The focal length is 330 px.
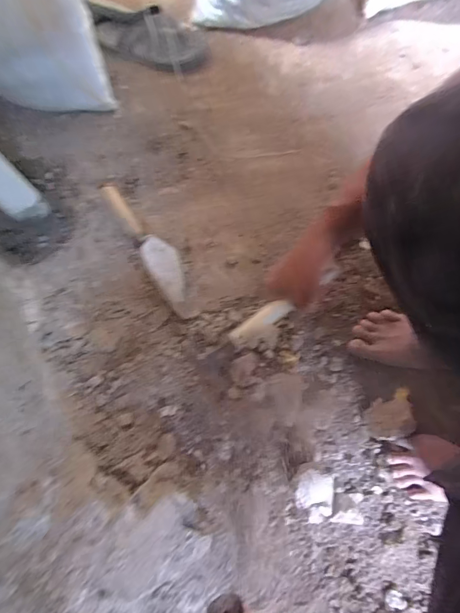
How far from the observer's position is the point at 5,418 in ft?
1.280

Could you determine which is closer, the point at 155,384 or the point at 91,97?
the point at 155,384

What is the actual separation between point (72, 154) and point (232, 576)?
0.780 m

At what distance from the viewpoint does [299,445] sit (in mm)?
507

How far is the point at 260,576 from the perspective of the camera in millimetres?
464

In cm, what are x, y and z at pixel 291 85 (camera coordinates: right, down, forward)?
(13.5, -48.4, 72.6)

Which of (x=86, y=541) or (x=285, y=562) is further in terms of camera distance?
(x=285, y=562)

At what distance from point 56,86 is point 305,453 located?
31.29 inches

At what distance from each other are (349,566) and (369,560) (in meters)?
0.033

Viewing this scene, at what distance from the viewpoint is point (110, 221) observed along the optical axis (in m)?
0.640

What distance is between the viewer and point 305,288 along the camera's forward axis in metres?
0.465

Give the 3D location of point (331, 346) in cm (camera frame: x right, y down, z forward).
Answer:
(18.1, 7.2, 59.4)

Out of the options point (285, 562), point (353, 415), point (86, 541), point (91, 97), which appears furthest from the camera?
point (91, 97)

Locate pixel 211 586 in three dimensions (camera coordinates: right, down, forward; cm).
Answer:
(-2.3, 35.4, 41.9)

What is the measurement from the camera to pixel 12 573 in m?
0.299

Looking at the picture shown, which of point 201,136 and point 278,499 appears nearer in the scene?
point 278,499

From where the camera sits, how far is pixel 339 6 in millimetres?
743

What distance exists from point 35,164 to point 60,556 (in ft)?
2.152

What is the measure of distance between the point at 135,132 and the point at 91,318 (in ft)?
1.348

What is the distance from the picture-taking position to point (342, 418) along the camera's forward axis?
56.3 cm

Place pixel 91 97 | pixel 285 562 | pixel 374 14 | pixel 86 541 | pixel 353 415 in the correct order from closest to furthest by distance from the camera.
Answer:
pixel 86 541
pixel 285 562
pixel 353 415
pixel 91 97
pixel 374 14

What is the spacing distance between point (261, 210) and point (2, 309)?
0.464m

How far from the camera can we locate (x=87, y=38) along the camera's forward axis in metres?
0.633
